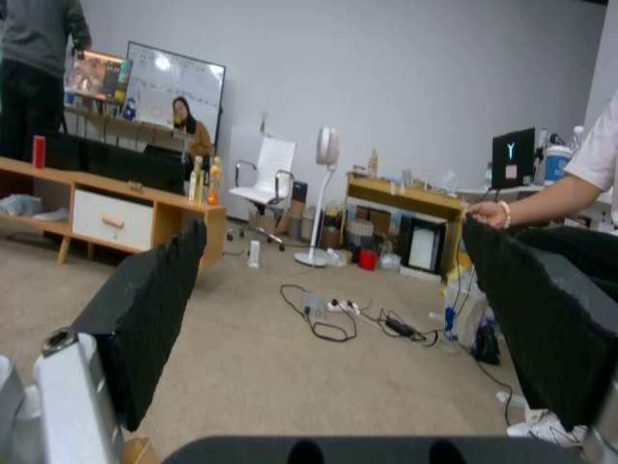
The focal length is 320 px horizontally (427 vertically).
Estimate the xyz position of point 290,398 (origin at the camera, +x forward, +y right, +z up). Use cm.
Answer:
(107.7, -7.4, -44.0)

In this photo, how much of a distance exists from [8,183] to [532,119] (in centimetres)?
559.0

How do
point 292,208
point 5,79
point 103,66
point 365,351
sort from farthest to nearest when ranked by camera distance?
point 292,208 > point 103,66 > point 5,79 > point 365,351

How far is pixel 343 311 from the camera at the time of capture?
1962 mm

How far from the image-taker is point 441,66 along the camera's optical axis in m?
4.417

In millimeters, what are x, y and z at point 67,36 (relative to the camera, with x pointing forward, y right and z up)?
(2343, -1838, 1079)

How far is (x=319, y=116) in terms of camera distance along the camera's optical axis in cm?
450.5

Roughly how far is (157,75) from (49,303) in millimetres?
3823

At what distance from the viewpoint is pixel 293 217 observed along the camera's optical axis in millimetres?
4077

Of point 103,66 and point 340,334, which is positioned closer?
point 340,334

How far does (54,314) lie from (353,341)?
1.318m

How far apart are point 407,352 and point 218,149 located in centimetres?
375.0

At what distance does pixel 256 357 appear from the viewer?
4.188 ft

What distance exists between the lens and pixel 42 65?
2253 millimetres

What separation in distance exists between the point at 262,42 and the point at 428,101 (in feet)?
8.019

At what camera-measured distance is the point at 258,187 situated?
342.7 cm

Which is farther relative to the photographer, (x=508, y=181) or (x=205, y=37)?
(x=205, y=37)

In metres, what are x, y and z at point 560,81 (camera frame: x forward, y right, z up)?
(4.396, 3.489, 1.540)

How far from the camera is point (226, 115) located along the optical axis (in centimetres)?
457.7

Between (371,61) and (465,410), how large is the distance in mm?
3968

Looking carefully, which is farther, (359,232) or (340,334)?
(359,232)

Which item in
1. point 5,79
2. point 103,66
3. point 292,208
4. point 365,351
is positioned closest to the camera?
point 365,351

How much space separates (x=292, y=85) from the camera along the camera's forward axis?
4510 mm
